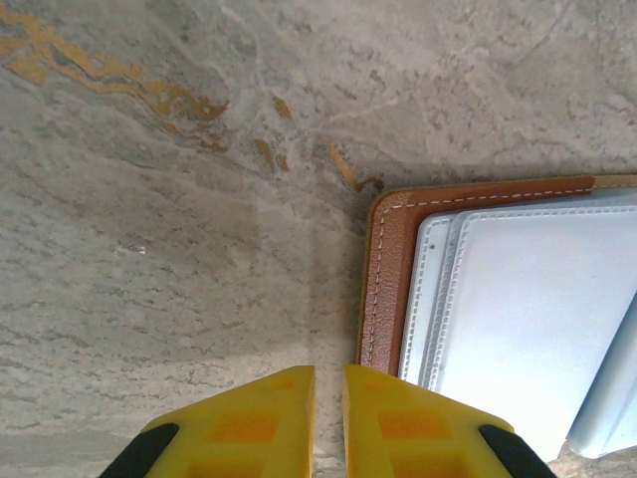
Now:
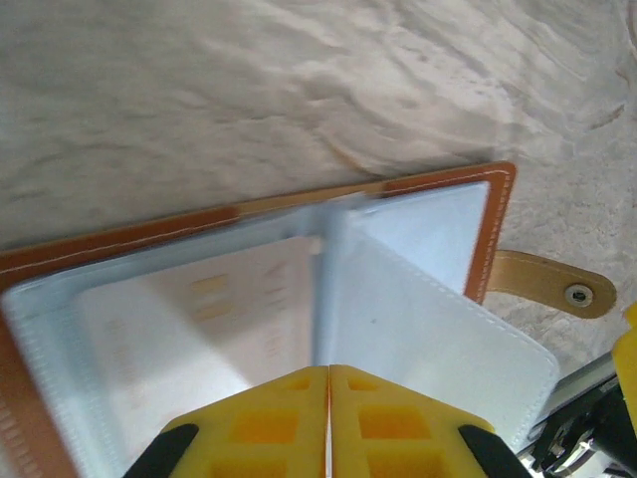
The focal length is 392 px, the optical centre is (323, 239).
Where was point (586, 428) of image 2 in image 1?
out of view
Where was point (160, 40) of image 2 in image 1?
[618, 50]
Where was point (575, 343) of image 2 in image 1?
out of view
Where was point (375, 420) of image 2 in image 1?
on the gripper
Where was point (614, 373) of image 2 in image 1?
out of view
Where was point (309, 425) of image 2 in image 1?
on the gripper
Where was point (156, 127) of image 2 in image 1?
[584, 127]
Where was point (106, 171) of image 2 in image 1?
[535, 163]
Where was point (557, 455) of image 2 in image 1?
out of view
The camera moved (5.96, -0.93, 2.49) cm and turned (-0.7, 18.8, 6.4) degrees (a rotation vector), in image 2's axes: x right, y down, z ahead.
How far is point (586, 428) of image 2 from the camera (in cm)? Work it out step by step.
Same point in image 1: out of view, so can't triangulate
Depth: about 37.5 cm
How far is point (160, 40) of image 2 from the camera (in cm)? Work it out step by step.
Same point in image 1: (618, 50)
Lens distortion: small
Corrected for the turn = (618, 50) rotated by (0.7, -18.8, -6.4) degrees = (434, 53)
Parallax in x = 434 - 160 = 274 px
Pixels from centre = 434 - 323 = 111 px
Depth = (focal length * move right - pixels from centre * move ahead) / parallax = (392 * 5.96 - 111 * 2.49) / 274 = (2336.32 - 276.39) / 274 = 2059.93 / 274 = 7.5 cm
